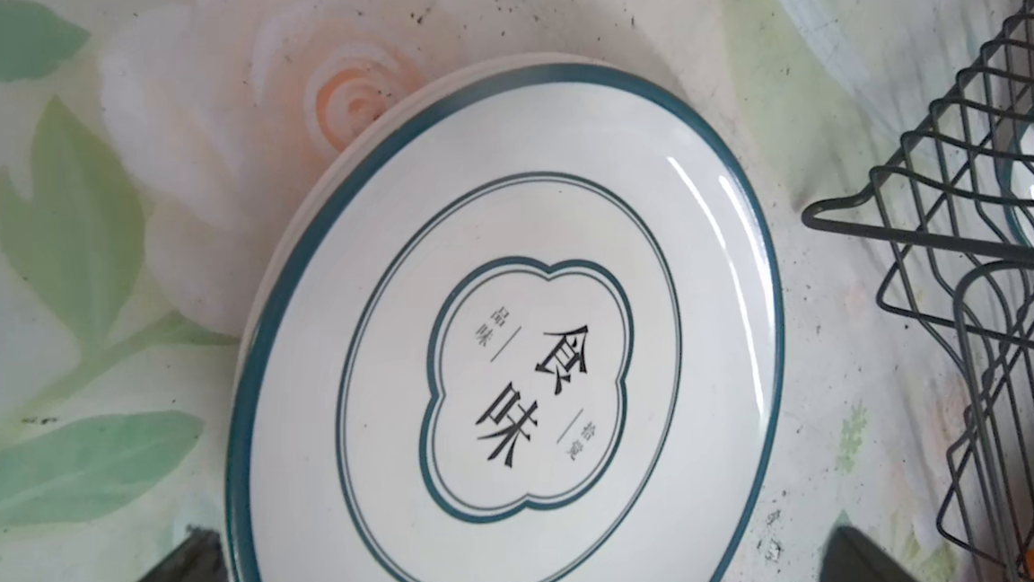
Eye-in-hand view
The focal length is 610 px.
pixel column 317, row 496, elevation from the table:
2.6cm
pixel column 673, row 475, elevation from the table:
2.6cm
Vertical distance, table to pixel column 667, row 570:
3.1cm
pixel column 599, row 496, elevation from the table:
2.3cm
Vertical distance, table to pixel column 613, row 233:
2.4cm
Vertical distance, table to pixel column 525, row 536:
2.2cm
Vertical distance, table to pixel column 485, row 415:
2.1cm
